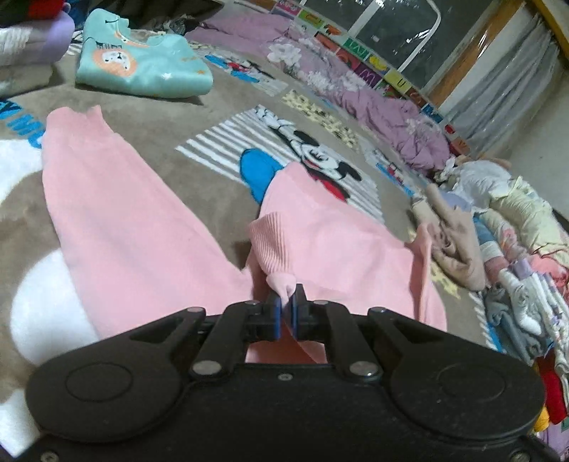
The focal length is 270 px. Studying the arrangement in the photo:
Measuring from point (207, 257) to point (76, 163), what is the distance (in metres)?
0.118

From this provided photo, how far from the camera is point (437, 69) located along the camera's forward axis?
4.560 feet

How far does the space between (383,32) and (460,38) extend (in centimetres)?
62.6

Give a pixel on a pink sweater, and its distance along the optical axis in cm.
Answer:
(142, 220), 15.4 cm

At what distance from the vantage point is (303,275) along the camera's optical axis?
0.210 metres

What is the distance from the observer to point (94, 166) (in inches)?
5.85

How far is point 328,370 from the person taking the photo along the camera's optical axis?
0.201 feet

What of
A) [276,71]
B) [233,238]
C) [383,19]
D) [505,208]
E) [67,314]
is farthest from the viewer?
[383,19]

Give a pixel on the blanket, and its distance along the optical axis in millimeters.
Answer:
(221,117), 349 millimeters

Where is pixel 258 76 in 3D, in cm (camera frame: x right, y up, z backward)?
(-8.8, 48.0, -73.1)

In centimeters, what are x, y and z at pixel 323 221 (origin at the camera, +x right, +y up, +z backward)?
(4.0, 1.0, -28.6)

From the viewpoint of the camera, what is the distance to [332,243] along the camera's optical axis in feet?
0.879

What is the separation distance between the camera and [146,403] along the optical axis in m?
0.043

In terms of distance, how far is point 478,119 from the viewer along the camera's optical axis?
140.5cm

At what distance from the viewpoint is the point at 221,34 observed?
1.100 m

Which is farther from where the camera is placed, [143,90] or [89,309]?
[143,90]

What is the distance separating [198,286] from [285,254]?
0.191ft

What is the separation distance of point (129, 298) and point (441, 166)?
63.06 inches
